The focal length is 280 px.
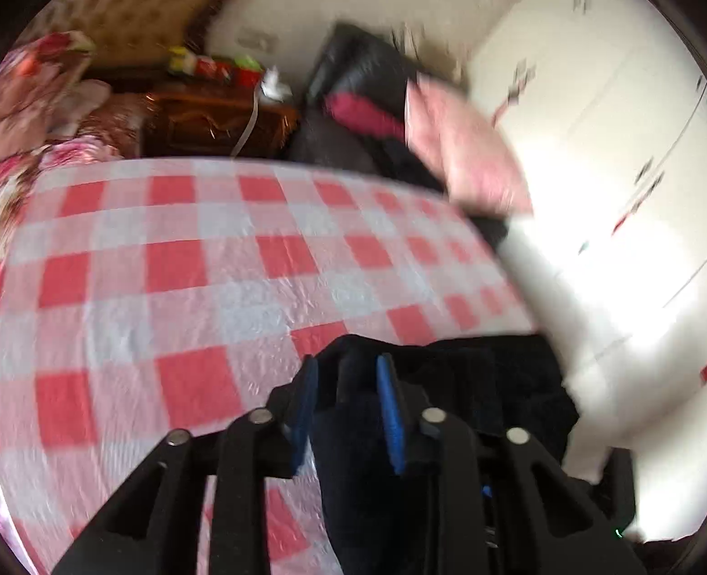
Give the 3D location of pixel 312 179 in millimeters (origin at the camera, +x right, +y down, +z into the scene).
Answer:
(-59, -155, 378)

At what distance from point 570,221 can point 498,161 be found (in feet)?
1.40

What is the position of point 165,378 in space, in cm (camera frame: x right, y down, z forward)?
(-12.8, 6.1, 15.2)

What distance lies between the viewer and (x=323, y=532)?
0.454 ft

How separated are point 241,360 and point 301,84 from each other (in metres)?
1.34

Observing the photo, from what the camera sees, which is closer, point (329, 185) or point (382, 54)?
point (329, 185)

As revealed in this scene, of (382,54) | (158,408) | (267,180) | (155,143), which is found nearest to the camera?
(158,408)

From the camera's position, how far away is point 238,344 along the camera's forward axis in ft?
0.64

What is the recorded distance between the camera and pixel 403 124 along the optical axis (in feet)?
3.21

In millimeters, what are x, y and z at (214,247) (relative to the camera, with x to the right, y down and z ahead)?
(-127, -37, 234)

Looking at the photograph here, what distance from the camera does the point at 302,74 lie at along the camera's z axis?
1.04m

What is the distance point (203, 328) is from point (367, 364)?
12.4 centimetres

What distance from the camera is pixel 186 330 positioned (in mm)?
180

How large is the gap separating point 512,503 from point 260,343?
7.71 inches

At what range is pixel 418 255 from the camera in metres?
0.39

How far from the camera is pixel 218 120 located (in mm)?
729

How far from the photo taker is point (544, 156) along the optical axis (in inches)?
37.34

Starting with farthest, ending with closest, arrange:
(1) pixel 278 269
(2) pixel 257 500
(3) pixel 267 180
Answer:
(3) pixel 267 180 > (1) pixel 278 269 > (2) pixel 257 500

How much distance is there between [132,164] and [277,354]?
0.29 m

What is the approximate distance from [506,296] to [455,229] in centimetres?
16.5

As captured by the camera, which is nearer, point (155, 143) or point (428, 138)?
point (155, 143)

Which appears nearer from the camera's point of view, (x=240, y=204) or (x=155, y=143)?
(x=240, y=204)

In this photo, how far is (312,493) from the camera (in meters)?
0.15
